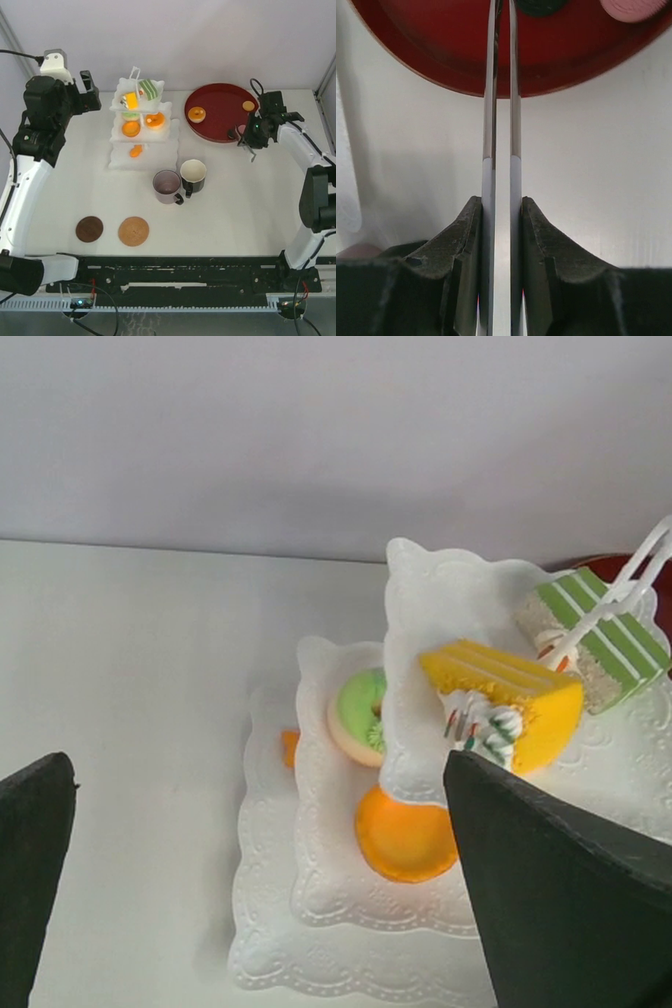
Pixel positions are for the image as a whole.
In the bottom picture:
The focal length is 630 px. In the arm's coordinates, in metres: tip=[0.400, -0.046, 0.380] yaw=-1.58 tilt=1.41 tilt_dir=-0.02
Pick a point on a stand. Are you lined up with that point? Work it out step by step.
Stand: at (258, 777)
Going straight down, the gripper lands at: (223, 963)
Error right in the picture: about 0.026 m
Error up in the picture: about 0.144 m
Picture right, in the arm's axes = (cos(yaw), sin(yaw)) = (cos(-1.58), sin(-1.58)) = (-0.009, -1.000)
Picture up, in the arm's axes = (-sin(yaw), cos(yaw)) = (1.000, -0.009)
Move = error right * picture right + error up * picture up = 0.026 * (-0.009, -1.000) + 0.144 * (1.000, -0.009) = (0.144, -0.027) m
Target = tip + move = (0.400, -0.046) + (0.144, -0.027) = (0.544, -0.073) m
Length of the move = sqrt(0.144^2 + (-0.027)^2) = 0.147 m
Lined up (within 0.02 m)? 0.147 >= 0.02, so no
